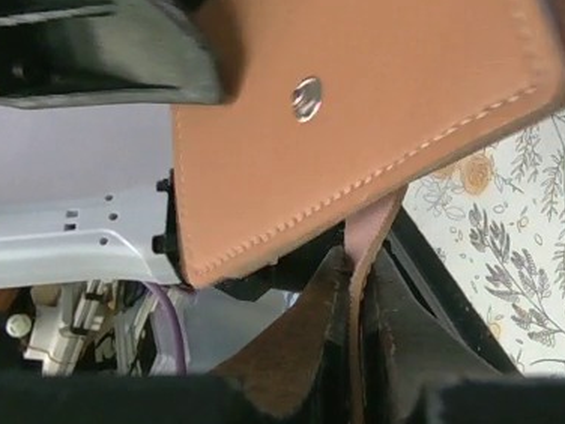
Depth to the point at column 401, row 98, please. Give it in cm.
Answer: 11.1 centimetres
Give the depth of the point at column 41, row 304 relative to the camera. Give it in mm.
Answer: 1479 millimetres
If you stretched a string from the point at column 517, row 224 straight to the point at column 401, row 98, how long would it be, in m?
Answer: 0.290 metres
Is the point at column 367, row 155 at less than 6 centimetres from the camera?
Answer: no
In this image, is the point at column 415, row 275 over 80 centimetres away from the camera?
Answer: no
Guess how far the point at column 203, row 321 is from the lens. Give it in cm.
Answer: 80.3 centimetres
